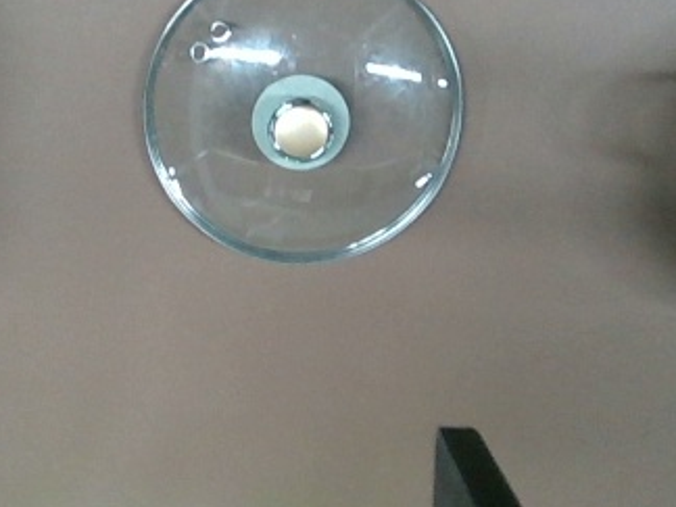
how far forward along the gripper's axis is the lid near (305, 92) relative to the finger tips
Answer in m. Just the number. 0.414
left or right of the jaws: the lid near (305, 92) right
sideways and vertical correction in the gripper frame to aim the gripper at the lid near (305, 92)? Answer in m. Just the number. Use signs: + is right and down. 0.050, -0.077
